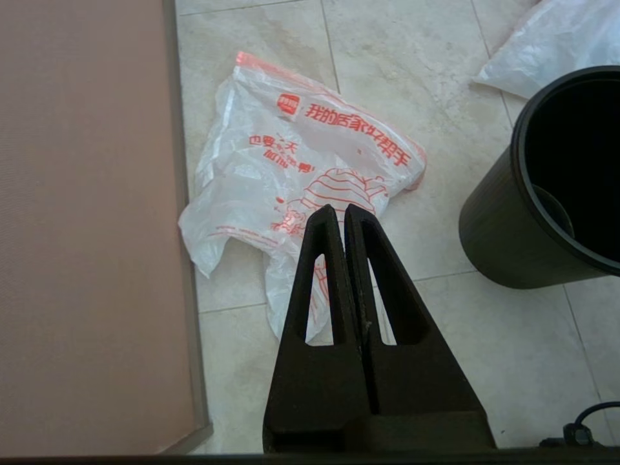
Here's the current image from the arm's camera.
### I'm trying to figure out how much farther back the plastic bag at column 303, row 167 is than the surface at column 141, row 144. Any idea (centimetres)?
16.4 centimeters

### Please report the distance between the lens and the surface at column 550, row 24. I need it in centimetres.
74.1 centimeters

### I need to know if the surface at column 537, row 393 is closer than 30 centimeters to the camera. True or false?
False

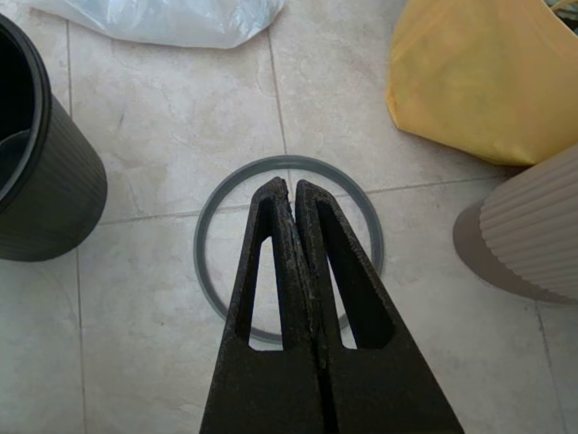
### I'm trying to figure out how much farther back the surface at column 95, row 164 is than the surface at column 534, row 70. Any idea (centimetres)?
14.6 centimeters

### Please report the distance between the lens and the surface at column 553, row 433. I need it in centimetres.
64.9 centimeters

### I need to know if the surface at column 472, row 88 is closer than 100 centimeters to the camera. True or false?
True

